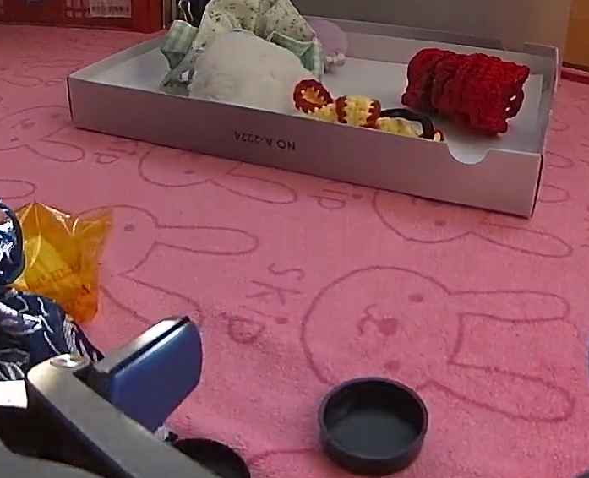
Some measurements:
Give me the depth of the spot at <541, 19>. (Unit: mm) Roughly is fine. 470 millimetres
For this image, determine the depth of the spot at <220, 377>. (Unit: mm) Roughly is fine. 218 millimetres
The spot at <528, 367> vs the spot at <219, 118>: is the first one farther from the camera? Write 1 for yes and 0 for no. 0
